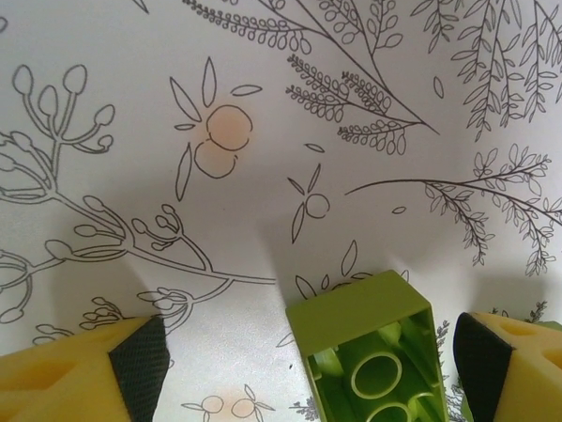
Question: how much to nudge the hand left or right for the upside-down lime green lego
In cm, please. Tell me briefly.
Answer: My estimate is 1.4 cm to the right.

